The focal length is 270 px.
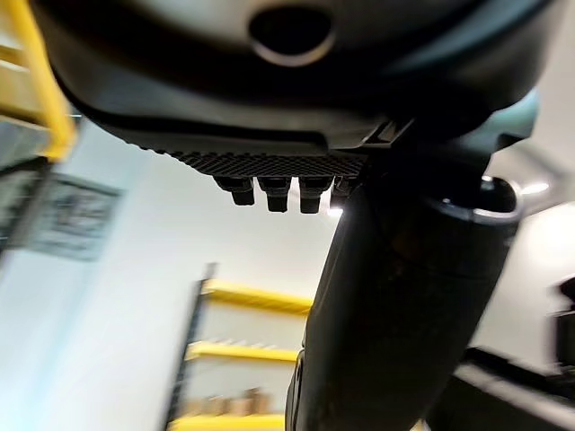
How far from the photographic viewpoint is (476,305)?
6.0 centimetres

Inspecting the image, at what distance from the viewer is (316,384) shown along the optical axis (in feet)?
0.254

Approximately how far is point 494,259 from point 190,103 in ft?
0.228

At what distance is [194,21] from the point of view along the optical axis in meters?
0.040

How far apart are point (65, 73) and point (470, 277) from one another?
86 mm

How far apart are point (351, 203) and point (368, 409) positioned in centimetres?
5.8

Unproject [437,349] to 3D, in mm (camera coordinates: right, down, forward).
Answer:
(33, 29, 64)

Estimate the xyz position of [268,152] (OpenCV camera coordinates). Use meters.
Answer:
(-0.008, -0.018, 0.066)

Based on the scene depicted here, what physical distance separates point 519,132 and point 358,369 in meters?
0.065

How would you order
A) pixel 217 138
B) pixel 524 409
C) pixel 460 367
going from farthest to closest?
1. pixel 460 367
2. pixel 524 409
3. pixel 217 138

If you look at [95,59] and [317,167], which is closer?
[95,59]

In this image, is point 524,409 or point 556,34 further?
point 524,409

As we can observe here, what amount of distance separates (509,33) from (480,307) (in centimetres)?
5.3

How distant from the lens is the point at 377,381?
6.9 cm

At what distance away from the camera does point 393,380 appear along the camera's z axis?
68mm

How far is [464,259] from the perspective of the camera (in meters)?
0.055

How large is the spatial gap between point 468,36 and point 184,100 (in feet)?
0.165

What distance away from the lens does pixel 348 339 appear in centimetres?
6.7

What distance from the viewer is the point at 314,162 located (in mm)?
74

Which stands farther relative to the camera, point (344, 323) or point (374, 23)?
point (344, 323)

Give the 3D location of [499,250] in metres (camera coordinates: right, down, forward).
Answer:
(0.041, 0.005, 0.055)

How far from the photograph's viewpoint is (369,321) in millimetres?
63

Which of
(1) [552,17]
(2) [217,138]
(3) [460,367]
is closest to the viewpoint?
(1) [552,17]
